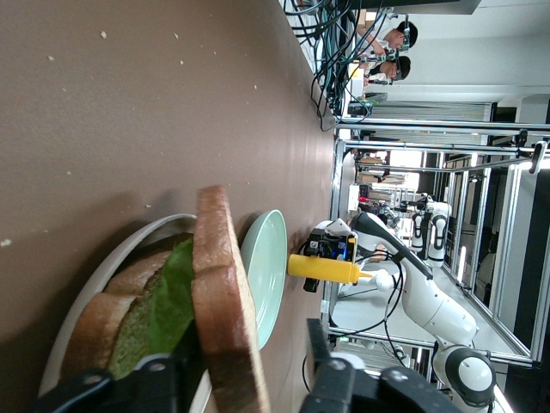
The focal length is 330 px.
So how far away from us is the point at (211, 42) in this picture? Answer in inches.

roughly 12.1 inches

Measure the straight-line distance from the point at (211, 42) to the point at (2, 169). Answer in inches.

roughly 8.8 inches

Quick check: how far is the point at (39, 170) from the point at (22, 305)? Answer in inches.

roughly 2.5 inches

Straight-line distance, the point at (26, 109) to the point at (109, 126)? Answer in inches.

roughly 2.0 inches

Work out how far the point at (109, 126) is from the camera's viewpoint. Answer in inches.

roughly 7.8 inches

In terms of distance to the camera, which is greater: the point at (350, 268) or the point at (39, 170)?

the point at (350, 268)

